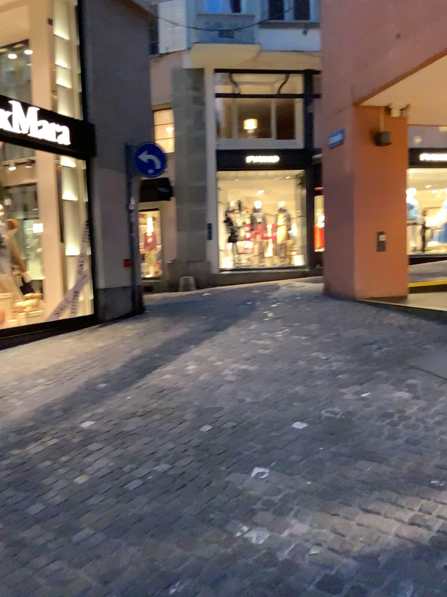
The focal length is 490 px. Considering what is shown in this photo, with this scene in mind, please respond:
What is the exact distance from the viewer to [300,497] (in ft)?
7.57

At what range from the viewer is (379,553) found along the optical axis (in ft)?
6.07

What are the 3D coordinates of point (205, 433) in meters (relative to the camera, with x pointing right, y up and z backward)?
(-0.11, -0.90, -3.15)

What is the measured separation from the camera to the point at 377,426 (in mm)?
2994

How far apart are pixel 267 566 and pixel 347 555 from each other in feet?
0.99

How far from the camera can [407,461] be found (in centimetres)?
252

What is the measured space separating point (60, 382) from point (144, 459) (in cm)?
206

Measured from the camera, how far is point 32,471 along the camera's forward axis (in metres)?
2.89

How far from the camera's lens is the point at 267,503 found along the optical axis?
7.46ft

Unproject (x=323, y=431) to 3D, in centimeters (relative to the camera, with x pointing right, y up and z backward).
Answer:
(62, -85, -301)

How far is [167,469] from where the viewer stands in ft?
8.96

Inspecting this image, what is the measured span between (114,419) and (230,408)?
848mm

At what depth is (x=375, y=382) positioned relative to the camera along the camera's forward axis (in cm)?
383

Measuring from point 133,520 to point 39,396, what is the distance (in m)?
2.35

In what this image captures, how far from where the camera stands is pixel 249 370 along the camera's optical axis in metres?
4.47

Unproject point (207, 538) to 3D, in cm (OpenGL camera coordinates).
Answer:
(-6, -103, -207)
